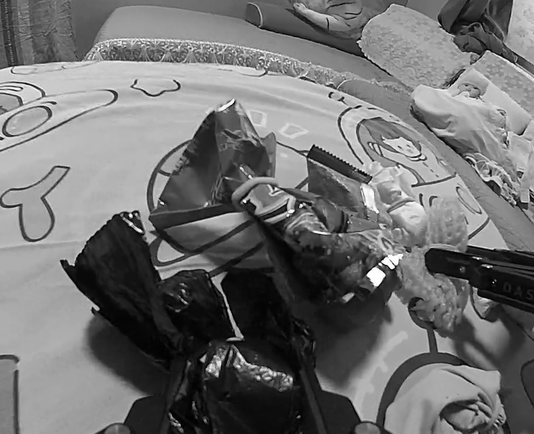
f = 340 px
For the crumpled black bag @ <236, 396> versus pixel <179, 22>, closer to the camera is the crumpled black bag @ <236, 396>.
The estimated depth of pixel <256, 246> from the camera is 0.204 m.
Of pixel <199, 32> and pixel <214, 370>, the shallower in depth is pixel <214, 370>.
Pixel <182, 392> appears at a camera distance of 0.090 m.
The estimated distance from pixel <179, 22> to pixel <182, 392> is 1.580 m.
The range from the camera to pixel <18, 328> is 0.119 m.
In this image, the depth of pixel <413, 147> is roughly 0.428 m.
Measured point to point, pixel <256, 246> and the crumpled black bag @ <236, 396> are 0.119 m apart.
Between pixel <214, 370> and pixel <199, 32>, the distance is 1.394 m.
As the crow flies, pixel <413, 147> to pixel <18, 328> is 0.469 m.
